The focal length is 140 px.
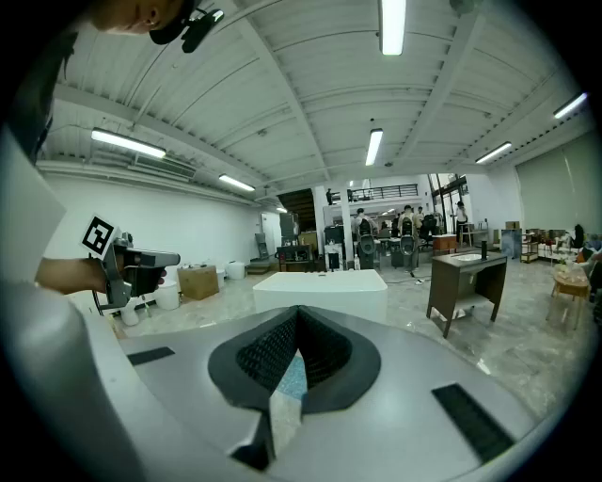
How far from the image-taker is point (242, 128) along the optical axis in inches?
72.23

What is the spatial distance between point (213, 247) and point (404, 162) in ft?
19.666

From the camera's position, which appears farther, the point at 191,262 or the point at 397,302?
the point at 191,262

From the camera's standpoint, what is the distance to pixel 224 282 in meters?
3.745

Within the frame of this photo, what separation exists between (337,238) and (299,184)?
214.7 centimetres

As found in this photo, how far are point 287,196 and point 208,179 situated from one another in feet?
9.031

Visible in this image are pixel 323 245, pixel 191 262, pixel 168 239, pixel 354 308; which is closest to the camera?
pixel 354 308

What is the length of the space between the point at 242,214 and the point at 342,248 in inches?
150.82

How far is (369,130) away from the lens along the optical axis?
2.041m

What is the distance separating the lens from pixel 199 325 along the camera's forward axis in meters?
1.628

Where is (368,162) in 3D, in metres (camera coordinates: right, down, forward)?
(1.453, -1.658, 2.661)

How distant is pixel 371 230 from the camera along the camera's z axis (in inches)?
123.92

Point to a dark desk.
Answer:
[465,281]

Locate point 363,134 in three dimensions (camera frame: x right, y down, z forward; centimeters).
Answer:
(117.4, -196.3, 216.1)

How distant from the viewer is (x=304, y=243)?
4.468 metres

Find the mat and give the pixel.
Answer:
(293, 377)

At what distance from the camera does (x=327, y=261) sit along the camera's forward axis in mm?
3770

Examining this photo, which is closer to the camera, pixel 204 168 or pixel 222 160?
pixel 222 160

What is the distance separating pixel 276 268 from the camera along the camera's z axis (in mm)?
4839
